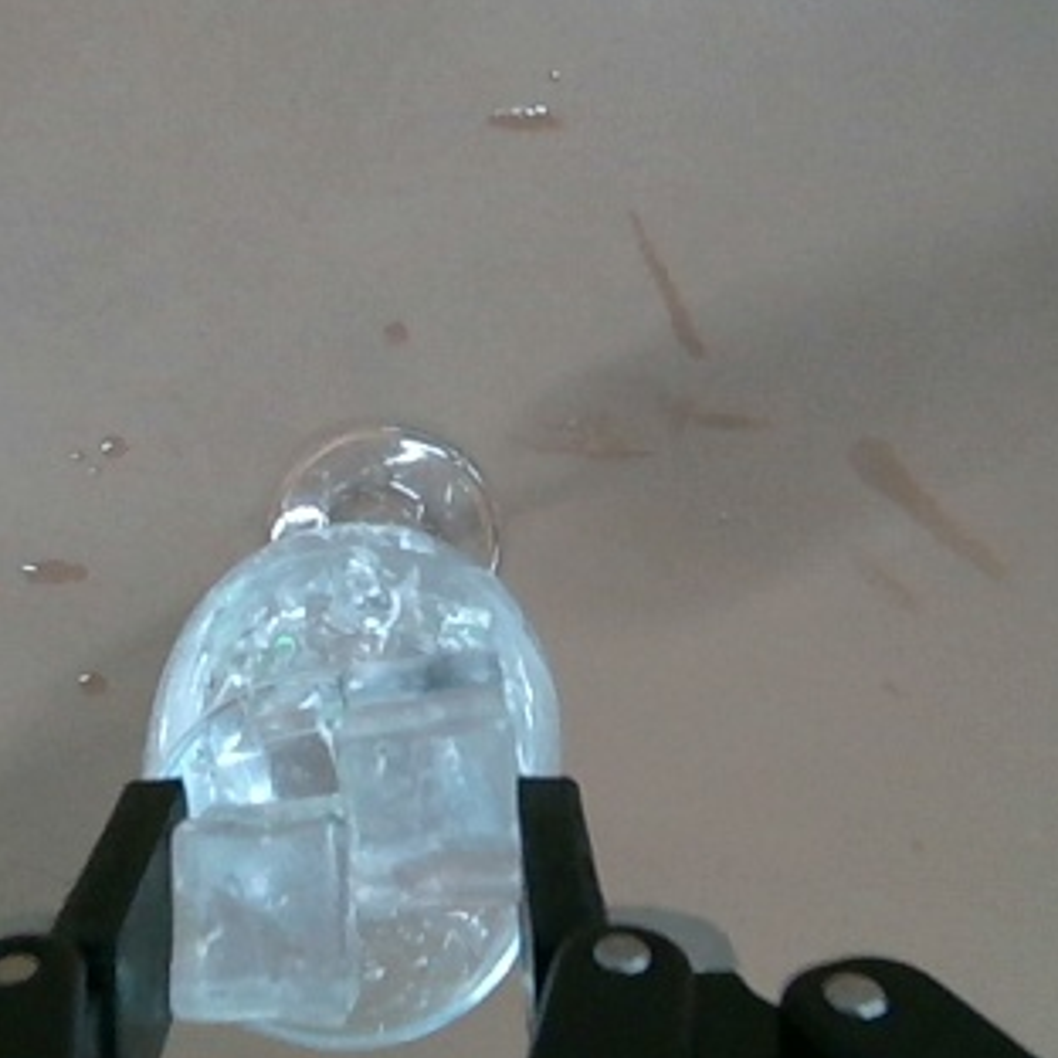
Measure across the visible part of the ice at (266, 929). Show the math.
True size ≈ 2.6 cm
Endpoints: (266, 805), (266, 1019)
Apparent size = 1019 − 805 = 214 px
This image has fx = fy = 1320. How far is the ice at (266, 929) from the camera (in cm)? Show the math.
Distance = focal length × true size ÷ apparent size = 1320 × 2.6 ÷ 214 = 16.0 cm
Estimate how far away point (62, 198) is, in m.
0.383
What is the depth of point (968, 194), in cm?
38.4
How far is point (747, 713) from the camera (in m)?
0.404
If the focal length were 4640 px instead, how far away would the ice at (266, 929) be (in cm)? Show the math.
Distance = focal length × true size ÷ apparent size = 4640 × 2.6 ÷ 214 = 56.4 cm
